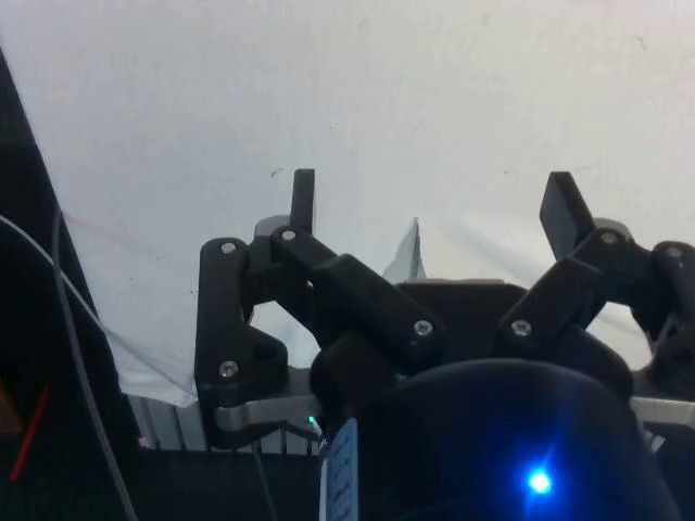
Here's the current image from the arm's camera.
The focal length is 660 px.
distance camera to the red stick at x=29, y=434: 1.112 m.
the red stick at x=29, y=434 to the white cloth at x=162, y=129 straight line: 0.727 m.
